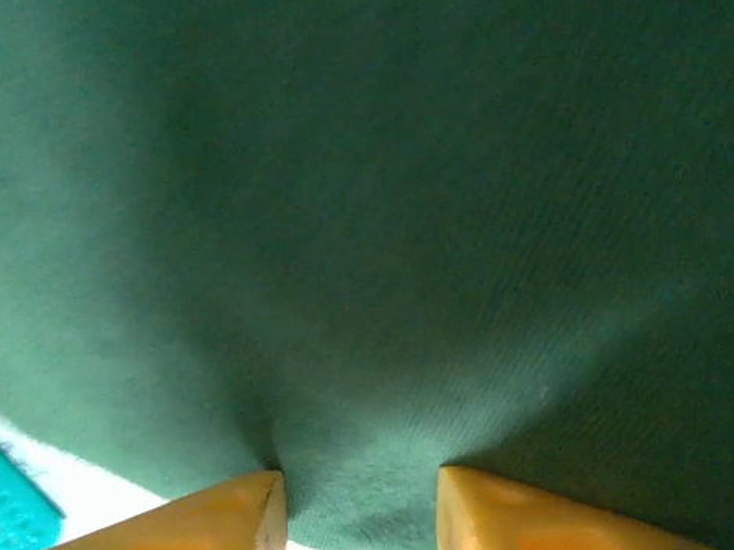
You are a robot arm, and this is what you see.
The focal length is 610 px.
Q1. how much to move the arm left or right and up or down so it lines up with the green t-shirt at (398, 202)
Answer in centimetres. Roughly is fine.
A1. right 0 centimeters, then up 5 centimeters

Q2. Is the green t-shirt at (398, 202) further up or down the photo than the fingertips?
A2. up

